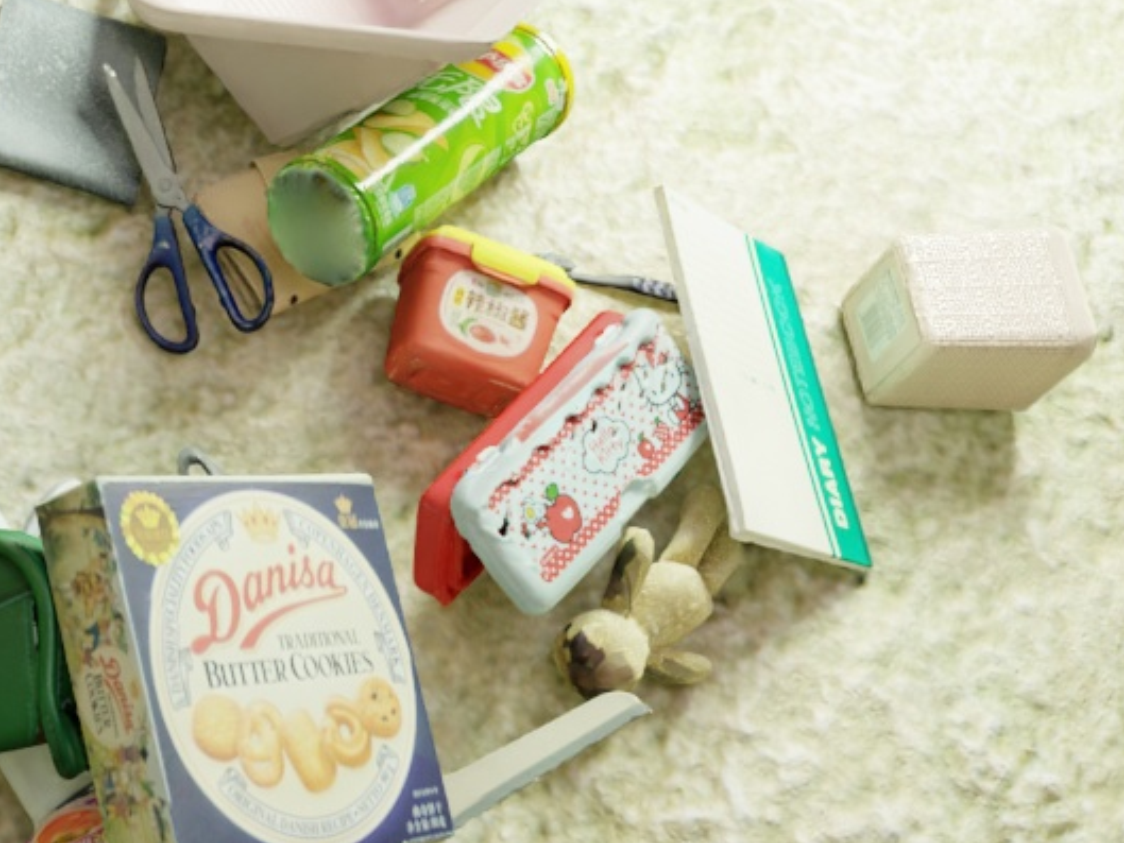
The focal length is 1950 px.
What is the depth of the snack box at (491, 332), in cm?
107.3
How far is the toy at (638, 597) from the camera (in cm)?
105.7
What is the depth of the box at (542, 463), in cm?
102.5
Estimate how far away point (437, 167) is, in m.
1.047
